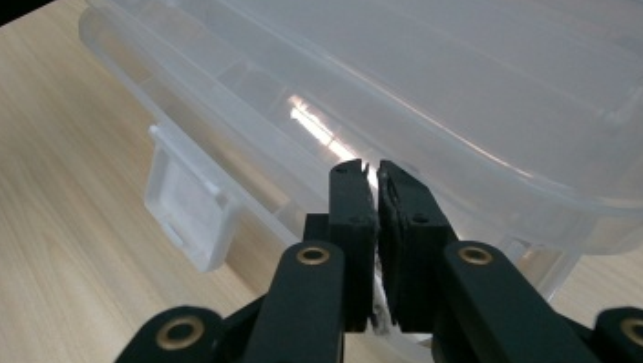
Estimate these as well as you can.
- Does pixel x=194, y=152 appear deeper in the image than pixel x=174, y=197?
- No.
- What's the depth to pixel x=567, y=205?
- Approx. 6.3 in.
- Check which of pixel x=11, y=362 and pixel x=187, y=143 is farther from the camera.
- Pixel x=11, y=362.
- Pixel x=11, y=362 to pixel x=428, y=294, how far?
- Approx. 11.1 in.
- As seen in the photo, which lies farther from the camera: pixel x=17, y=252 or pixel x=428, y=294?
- Pixel x=17, y=252.
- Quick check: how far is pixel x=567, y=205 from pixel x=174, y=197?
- Approx. 7.8 in.
